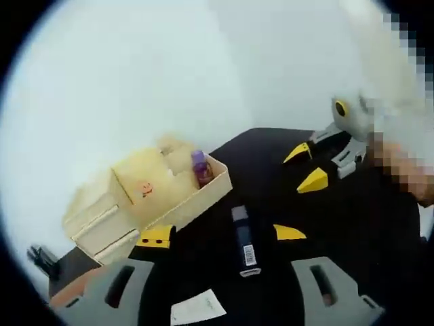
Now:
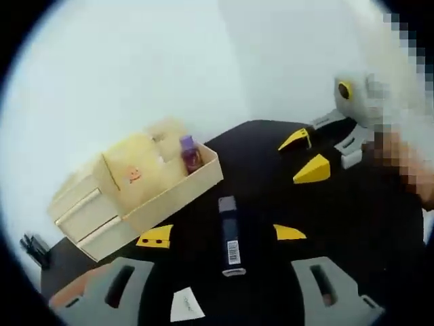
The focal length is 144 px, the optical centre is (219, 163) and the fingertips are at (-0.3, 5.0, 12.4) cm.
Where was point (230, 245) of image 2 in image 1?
[246, 249]
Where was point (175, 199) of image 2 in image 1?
[189, 210]
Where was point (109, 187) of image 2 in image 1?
[123, 201]
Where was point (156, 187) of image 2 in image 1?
[168, 199]
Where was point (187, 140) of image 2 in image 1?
[198, 155]
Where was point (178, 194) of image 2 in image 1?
[191, 206]
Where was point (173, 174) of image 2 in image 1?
[184, 186]
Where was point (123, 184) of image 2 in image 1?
[136, 197]
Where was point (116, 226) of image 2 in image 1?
[134, 239]
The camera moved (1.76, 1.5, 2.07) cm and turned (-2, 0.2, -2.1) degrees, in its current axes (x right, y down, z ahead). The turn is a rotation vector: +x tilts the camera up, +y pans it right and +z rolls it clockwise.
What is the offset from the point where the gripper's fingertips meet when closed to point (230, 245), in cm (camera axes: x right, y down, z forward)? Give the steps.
Match in image 1: (246, 249)
Lens distortion: too large to triangulate
Depth by eye ≈ 14.5 cm
Right of the camera ≈ 1.3 cm
Down from the camera ≈ 9.4 cm
Offset = (right, down, depth) − fingertips = (1.3, 9.4, 14.5) − (-0.3, 5.0, 12.4) = (1.6, 4.4, 2.1) cm
Would the fingertips close on that exact spot? no
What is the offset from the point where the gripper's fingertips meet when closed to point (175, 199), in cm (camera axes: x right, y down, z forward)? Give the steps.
Match in image 1: (189, 210)
Lens distortion: too large to triangulate
Depth by eye ≈ 24.5 cm
Right of the camera ≈ -7.9 cm
Down from the camera ≈ 6.4 cm
Offset = (right, down, depth) − fingertips = (-7.9, 6.4, 24.5) − (-0.3, 5.0, 12.4) = (-7.6, 1.4, 12.1) cm
Would the fingertips close on that exact spot? no
